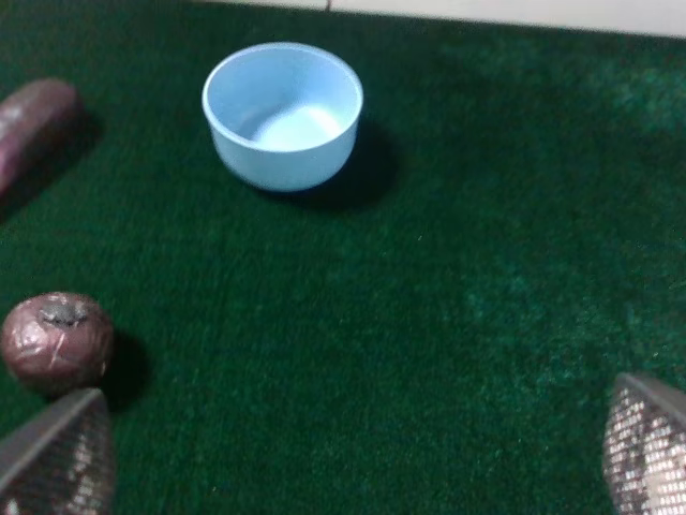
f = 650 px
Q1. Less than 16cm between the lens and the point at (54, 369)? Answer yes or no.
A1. No

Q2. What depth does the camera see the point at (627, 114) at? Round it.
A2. Approximately 57cm

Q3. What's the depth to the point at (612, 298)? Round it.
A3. Approximately 46cm

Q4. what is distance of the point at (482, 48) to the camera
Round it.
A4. Approximately 61cm

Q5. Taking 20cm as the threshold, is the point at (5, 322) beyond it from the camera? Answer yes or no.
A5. Yes

